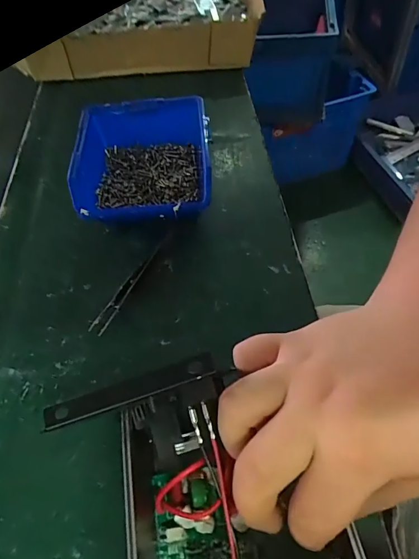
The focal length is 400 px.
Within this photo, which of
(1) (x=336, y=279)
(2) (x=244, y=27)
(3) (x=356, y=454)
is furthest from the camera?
(1) (x=336, y=279)

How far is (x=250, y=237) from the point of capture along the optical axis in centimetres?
37.4

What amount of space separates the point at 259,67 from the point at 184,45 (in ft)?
1.942

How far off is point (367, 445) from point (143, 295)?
0.214m

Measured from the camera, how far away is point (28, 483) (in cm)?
24.9

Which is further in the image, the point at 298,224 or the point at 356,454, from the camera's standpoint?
the point at 298,224

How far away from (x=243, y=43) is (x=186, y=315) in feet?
1.336

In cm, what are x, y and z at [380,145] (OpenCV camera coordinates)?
(67.4, -52.6, 156.3)

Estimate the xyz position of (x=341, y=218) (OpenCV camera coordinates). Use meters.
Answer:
(0.465, -0.213, 1.399)

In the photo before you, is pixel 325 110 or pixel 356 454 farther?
pixel 325 110

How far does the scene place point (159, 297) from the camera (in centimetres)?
32.9

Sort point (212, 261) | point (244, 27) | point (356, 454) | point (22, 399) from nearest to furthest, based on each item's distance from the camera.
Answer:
point (356, 454), point (22, 399), point (212, 261), point (244, 27)

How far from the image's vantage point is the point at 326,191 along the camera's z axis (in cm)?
139.7

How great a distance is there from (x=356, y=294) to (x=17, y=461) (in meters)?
1.161

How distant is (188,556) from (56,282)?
232mm

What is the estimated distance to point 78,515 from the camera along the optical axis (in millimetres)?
237

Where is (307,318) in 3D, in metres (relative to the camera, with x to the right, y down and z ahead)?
(0.077, 0.031, 0.312)

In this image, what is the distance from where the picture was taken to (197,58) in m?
0.540

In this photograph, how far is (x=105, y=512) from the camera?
0.237 m

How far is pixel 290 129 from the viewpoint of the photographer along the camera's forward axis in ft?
4.409

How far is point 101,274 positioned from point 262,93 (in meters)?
1.003

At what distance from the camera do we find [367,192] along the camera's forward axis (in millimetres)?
1415
